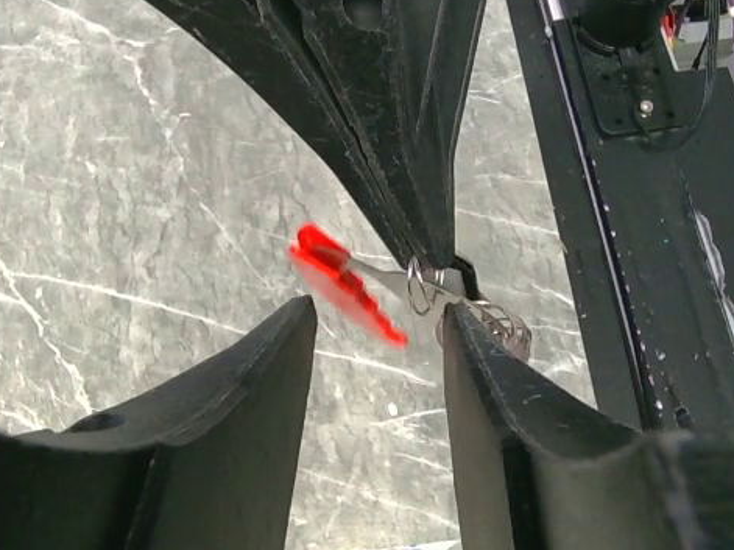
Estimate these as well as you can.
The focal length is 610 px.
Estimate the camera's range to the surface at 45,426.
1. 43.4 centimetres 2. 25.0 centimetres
1

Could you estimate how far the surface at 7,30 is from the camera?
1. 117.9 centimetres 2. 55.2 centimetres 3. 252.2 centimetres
2

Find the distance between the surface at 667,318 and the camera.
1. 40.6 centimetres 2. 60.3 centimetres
1

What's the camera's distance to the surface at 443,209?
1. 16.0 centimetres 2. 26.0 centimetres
1

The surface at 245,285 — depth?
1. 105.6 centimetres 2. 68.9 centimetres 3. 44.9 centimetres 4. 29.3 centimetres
3

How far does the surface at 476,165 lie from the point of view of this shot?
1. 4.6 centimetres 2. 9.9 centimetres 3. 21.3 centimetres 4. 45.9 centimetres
4

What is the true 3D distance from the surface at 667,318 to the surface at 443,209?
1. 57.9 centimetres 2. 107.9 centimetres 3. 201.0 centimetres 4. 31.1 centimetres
4

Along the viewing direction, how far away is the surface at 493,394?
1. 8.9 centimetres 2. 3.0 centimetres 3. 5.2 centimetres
1

